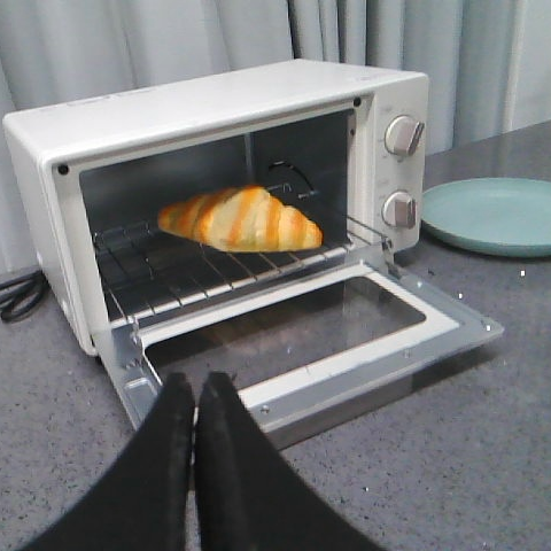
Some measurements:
Prompt: How long is the golden striped bread in actual size? No need to be exact.
Response: approximately 14 centimeters

Prompt: Does a 10 centimeters opening suffice to grasp the golden striped bread across its width? Reply YES or NO.
Response: YES

Prompt: Compare the depth of the plate and the golden striped bread. Which is farther?
Response: the plate

Prompt: What's the depth of the oven in this frame? No need to be exact.
Response: approximately 51 centimeters

